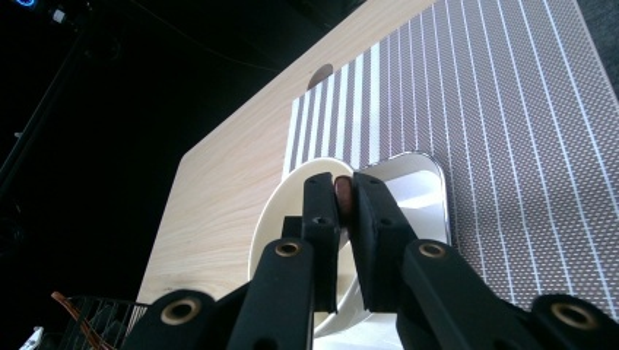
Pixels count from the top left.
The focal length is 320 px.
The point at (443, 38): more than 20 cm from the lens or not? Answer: yes
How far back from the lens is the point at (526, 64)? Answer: about 20.9 cm
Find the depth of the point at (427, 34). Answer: about 29.3 cm
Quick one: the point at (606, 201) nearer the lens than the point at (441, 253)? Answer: no
